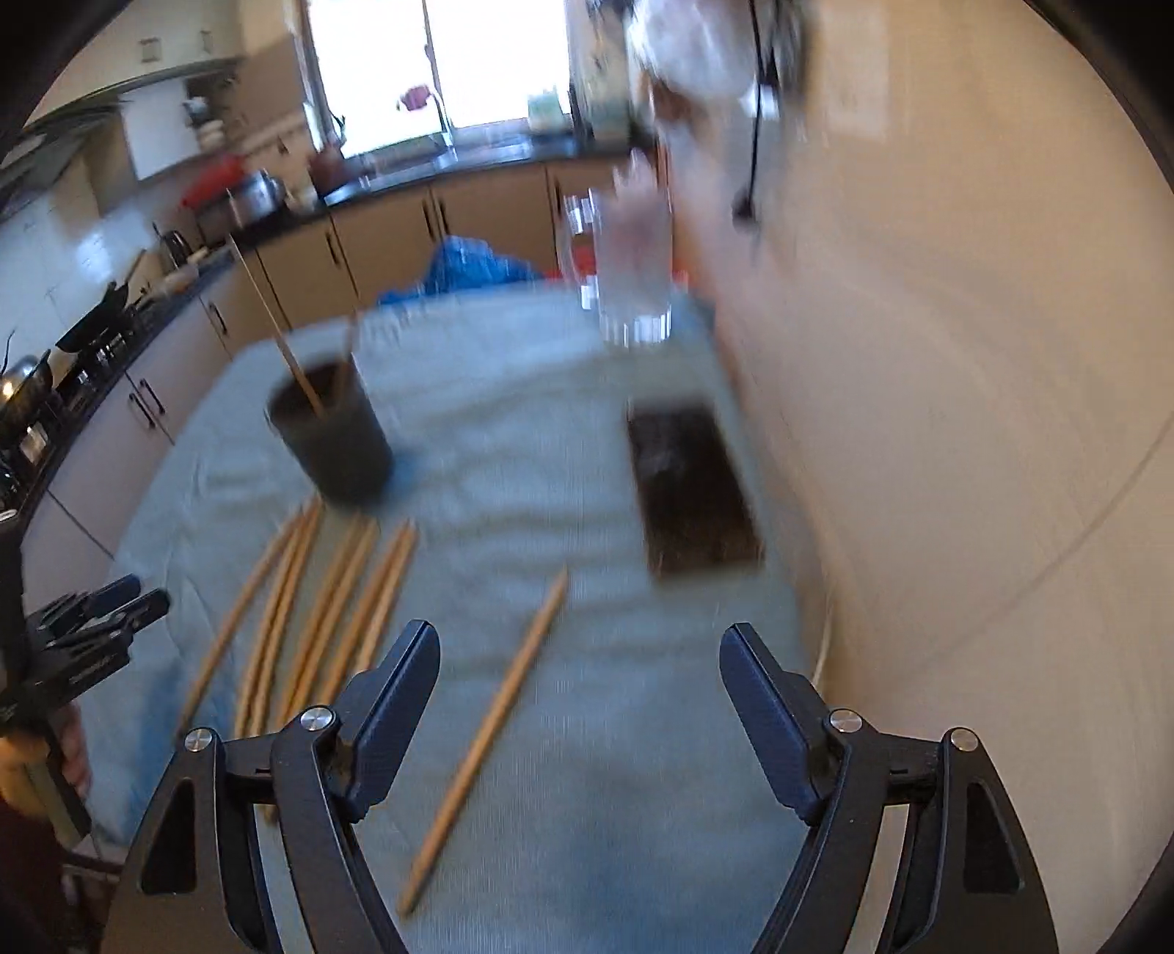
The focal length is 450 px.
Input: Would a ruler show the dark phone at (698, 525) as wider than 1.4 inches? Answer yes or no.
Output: yes
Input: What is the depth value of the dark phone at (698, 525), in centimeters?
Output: About 29.9 centimeters.
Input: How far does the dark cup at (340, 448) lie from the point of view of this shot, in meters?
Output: Somewhere near 0.298 meters.
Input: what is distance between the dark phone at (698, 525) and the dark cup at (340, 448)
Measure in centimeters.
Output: Straight line: 26.4 centimeters.
